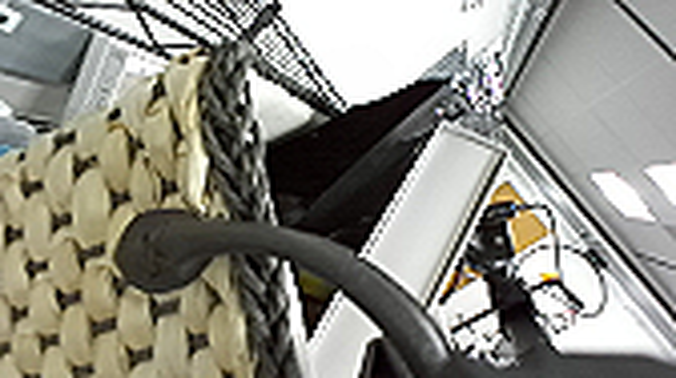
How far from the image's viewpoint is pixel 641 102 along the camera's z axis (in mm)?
1956

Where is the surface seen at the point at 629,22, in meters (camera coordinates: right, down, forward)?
(1.396, -0.835, 1.685)

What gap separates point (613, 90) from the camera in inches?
81.69

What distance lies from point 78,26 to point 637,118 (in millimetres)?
2633

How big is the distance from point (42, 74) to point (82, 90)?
0.237ft

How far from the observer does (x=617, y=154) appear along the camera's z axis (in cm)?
247.6

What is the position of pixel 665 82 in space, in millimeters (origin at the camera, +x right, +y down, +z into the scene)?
(1609, -565, 1731)

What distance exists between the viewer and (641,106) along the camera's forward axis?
1.97 m

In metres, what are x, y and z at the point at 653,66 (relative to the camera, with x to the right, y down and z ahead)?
(1.549, -0.643, 1.729)

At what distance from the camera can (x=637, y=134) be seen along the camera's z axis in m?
2.15

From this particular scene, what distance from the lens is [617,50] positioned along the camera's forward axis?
1858mm

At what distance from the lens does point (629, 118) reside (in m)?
2.12

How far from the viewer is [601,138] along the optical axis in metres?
2.50

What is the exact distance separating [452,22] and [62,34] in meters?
1.29

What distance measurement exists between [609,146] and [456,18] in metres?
1.85

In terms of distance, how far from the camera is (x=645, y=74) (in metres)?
1.81

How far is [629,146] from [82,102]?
2.89 metres
